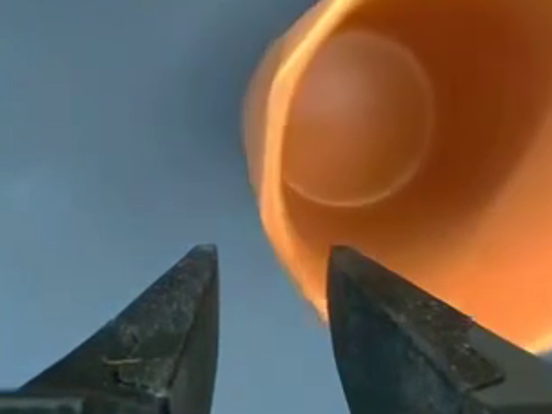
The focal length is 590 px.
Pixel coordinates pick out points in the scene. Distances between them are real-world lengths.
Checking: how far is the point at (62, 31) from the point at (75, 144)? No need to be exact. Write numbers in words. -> four centimetres
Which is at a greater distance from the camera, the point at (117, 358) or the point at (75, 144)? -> the point at (75, 144)
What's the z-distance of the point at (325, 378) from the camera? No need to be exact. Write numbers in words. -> twenty-three centimetres
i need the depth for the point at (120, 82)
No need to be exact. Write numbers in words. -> nineteen centimetres
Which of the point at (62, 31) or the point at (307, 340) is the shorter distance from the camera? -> the point at (62, 31)
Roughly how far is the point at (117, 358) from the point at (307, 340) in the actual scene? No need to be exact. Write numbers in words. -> sixteen centimetres
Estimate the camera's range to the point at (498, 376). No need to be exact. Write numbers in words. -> six centimetres
